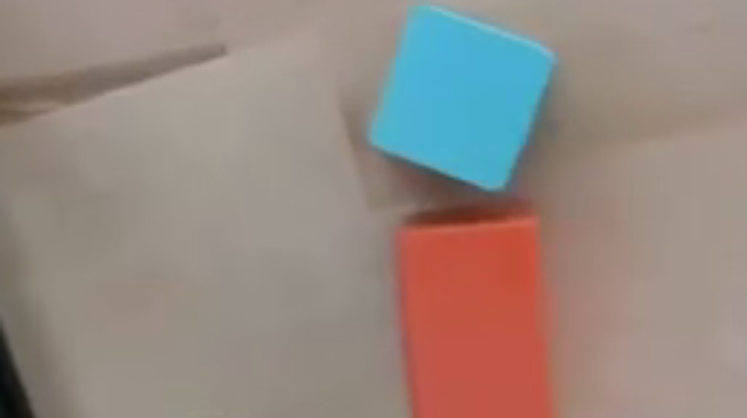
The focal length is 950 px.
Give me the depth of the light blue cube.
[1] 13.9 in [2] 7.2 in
[2]
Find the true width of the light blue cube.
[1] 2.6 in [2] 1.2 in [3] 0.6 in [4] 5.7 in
[2]
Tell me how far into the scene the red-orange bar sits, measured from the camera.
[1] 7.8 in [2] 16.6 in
[1]
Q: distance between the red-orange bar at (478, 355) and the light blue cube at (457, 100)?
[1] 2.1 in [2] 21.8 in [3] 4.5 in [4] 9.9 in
[1]
